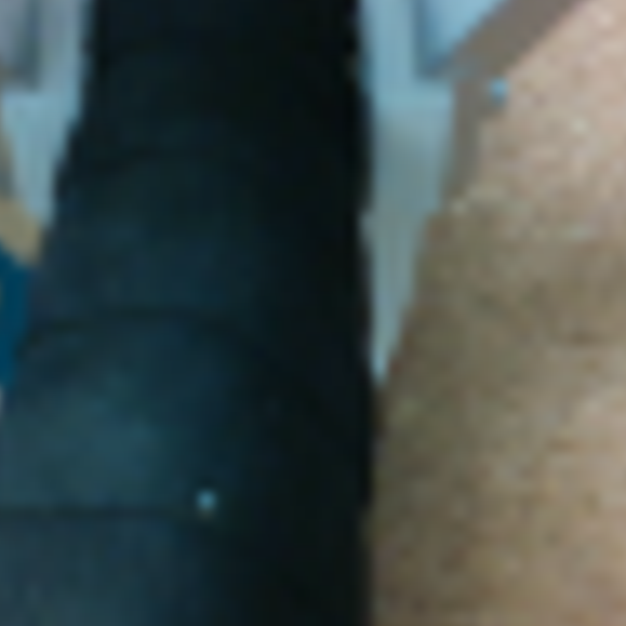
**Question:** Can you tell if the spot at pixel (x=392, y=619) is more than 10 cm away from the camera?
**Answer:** Yes

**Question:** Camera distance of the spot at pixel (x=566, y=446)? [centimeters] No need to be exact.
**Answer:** Around 29 cm.

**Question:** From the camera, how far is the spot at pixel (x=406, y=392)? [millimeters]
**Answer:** Depth: 320 mm.

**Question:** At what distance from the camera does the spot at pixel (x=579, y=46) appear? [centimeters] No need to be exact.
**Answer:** Maybe 36 cm.

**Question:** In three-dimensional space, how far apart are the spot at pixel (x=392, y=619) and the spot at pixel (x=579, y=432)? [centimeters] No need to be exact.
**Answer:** It comes to 5 cm.

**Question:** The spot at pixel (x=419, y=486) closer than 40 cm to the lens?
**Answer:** Yes

